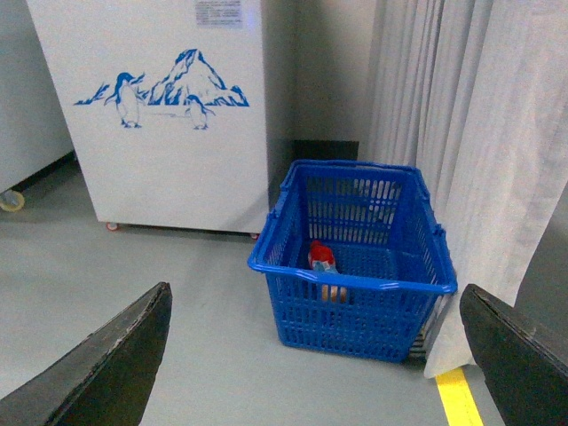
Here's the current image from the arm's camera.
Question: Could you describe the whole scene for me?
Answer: A blue crate with a small red and white item inside sits in the middle of a plain grey area. Behind it to the left is a large white surface with a blue mountain drawing, and a pale curtain hangs on the right. Two dark gripper fingers reach in from the bottom corners, and there is a yellow strip at the lower right.

Question: What's the distance from my viewpoint to point (408, 340)?
Answer: 0.640 m.

Question: Please report the distance between the lens and the spot located at (321, 260).
Answer: 0.866 m.

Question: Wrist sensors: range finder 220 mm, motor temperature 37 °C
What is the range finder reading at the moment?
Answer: The range finder reads 220 mm.

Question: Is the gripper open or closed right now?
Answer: It is open.

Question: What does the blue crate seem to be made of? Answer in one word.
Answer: Plastic

Question: Are the camera and point (216, 120) more than 0.4 m apart? (Y/N)
Answer: Y.

Question: Report the depth value at point (74, 109).
Answer: 0.839 m.

